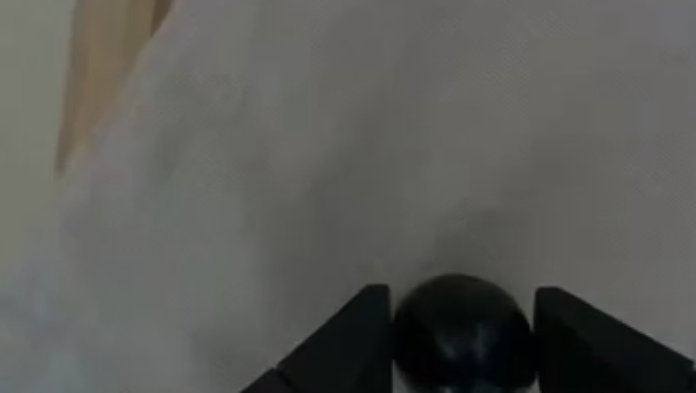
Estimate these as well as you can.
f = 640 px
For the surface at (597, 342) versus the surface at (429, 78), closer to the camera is the surface at (597, 342).
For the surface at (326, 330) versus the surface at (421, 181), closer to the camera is the surface at (326, 330).
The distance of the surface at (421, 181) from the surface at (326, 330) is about 36 mm.
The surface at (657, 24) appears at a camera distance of 108 mm.
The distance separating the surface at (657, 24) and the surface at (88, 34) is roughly 99 mm.
